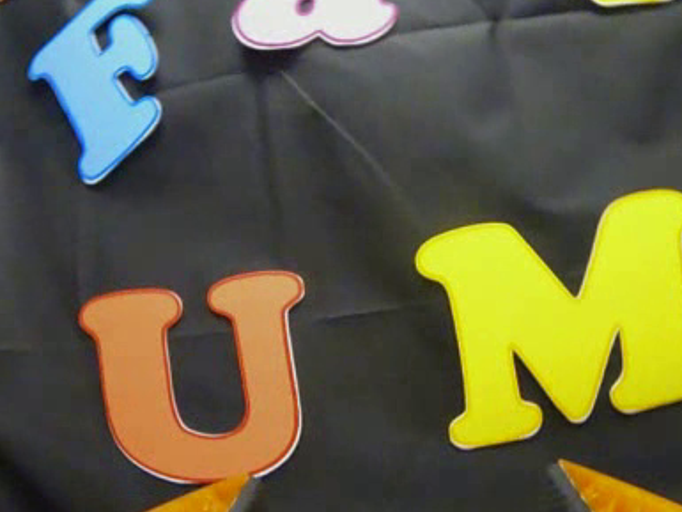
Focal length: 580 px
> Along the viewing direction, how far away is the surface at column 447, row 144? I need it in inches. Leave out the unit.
24.7
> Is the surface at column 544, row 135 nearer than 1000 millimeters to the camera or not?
Yes.
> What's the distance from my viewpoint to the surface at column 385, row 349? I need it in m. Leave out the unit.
0.616
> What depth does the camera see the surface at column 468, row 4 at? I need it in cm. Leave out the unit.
63.6
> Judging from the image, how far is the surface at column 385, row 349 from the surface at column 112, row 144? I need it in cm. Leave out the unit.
45.8
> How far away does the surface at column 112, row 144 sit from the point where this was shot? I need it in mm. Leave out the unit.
687
